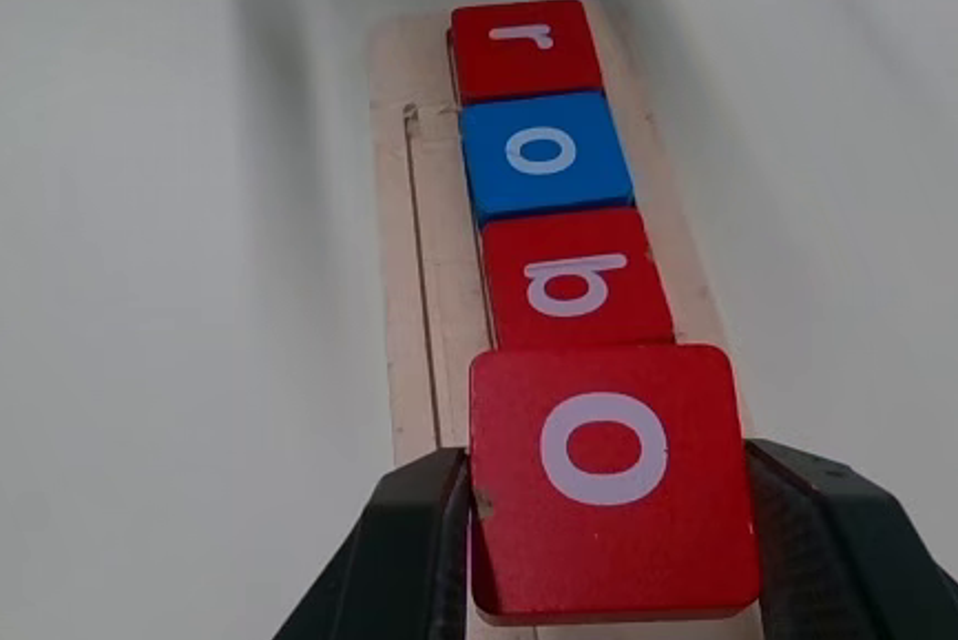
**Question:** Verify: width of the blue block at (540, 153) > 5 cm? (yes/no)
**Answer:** no

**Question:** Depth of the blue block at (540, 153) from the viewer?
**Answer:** The depth is 18 cm.

